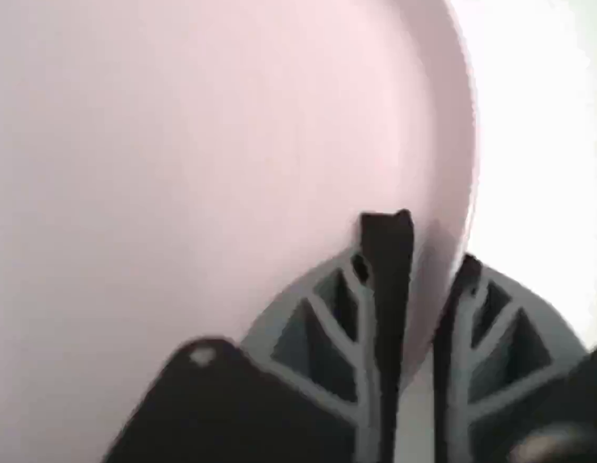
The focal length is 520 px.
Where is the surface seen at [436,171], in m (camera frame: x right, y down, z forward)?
(0.033, -0.014, 0.123)

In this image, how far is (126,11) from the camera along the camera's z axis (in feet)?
0.479

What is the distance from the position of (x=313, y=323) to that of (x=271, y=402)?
0.069 ft

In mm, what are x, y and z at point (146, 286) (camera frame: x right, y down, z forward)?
(-36, 13, 131)

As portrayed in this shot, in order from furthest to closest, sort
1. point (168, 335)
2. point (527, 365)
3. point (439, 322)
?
point (168, 335), point (439, 322), point (527, 365)

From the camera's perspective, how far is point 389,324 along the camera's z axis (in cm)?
10.1

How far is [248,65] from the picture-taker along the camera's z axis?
14.0 cm

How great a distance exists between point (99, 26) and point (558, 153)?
0.133 m

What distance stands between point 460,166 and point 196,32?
0.273 ft

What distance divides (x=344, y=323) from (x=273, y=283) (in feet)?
0.102

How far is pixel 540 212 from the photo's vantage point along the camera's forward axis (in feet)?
0.393

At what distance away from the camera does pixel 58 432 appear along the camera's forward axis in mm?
126

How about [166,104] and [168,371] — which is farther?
[166,104]

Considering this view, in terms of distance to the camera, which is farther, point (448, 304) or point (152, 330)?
point (152, 330)

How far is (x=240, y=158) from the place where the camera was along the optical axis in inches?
5.31

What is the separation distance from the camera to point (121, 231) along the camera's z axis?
13.4cm

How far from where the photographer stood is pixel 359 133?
0.132 meters

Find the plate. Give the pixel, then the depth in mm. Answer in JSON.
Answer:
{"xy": [71, 150], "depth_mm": 140}
